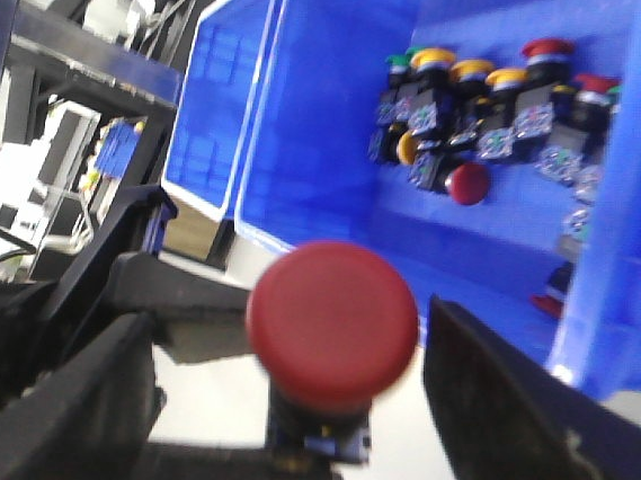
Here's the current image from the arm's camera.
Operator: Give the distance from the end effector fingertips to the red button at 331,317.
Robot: 14 mm.
